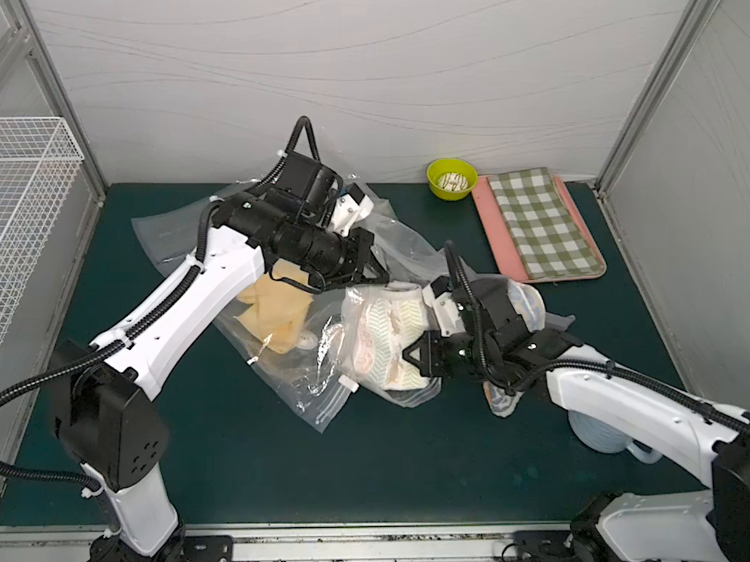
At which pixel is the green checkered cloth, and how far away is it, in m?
(552, 242), 1.128 m
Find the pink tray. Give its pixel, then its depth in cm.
(504, 252), 112.4 cm
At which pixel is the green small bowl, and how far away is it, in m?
(448, 178), 1.209 m
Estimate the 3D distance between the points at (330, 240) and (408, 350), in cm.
27.0
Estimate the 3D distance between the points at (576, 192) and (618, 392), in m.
0.805
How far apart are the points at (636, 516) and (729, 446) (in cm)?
20.7
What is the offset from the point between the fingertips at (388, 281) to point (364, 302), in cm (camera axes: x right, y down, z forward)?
-3.7, 2.5, -4.0
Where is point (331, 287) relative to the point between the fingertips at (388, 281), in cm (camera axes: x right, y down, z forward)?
-8.2, 0.4, -4.2
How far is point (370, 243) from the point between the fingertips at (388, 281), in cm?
9.6
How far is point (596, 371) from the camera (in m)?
0.561
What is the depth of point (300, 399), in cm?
74.3
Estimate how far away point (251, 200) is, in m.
0.592
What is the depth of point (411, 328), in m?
0.826
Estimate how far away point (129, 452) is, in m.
0.452
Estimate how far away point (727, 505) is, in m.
0.441
